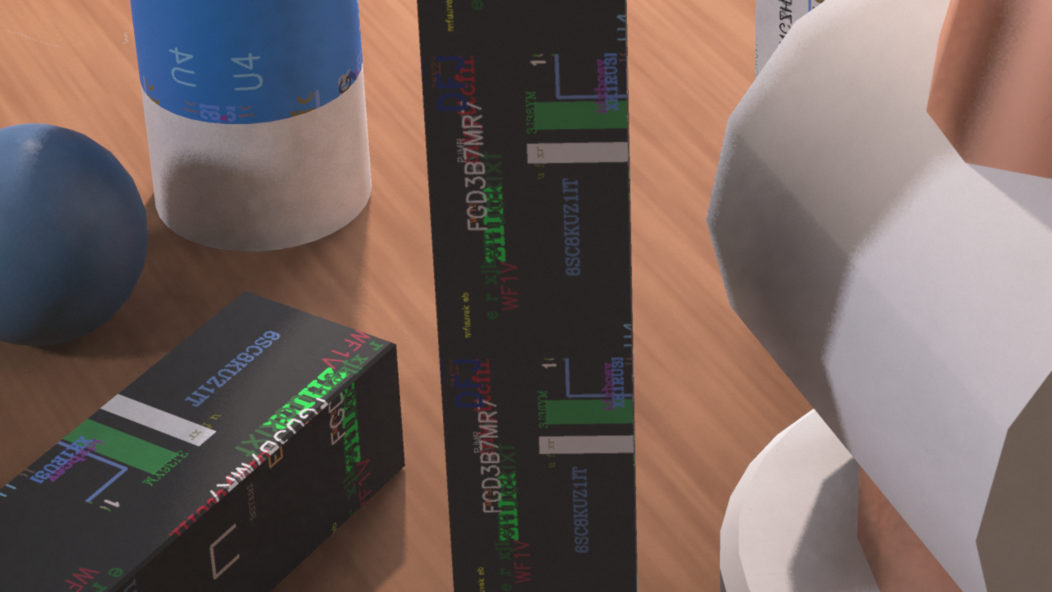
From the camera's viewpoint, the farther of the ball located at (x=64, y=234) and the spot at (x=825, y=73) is the ball located at (x=64, y=234).
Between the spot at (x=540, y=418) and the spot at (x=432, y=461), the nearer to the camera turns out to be the spot at (x=540, y=418).
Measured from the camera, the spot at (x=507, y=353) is 0.601 m away.
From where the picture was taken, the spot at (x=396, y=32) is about 0.919 m away.
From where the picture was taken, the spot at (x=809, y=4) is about 0.734 m away.
